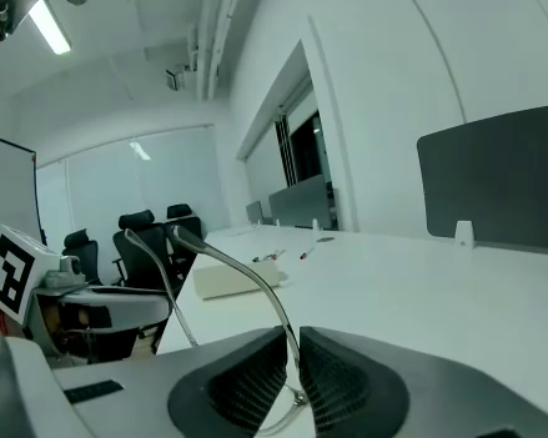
Prompt: the spot at x=315, y=140 further from lens than the spot at x=184, y=90
(Y/N)
Response: N.

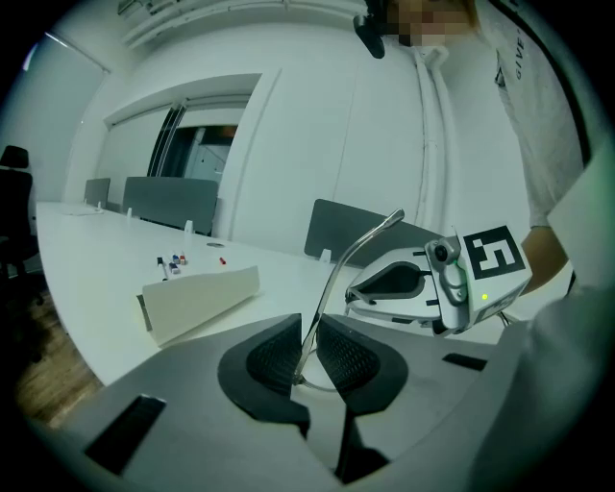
Prompt: the spot at x=372, y=206 further from lens than the spot at x=220, y=246
(Y/N)
Response: Y.

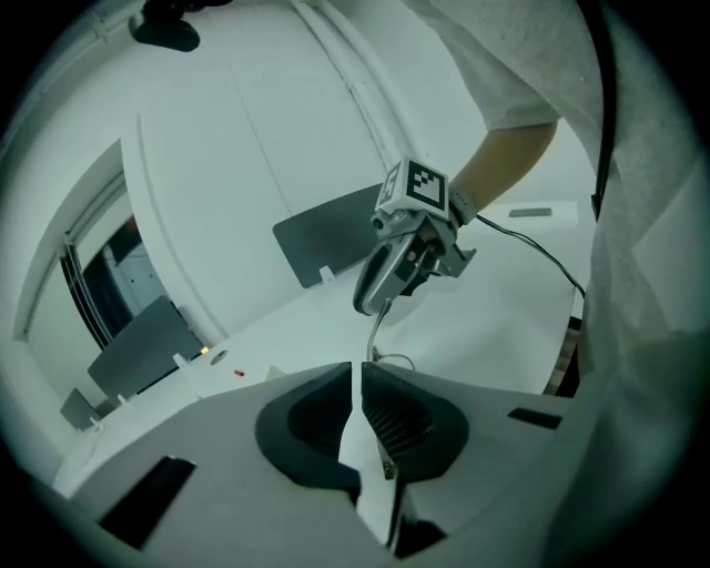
Prompt: the spot at x=256, y=254 further from lens than the spot at x=402, y=172
(Y/N)
Response: Y.

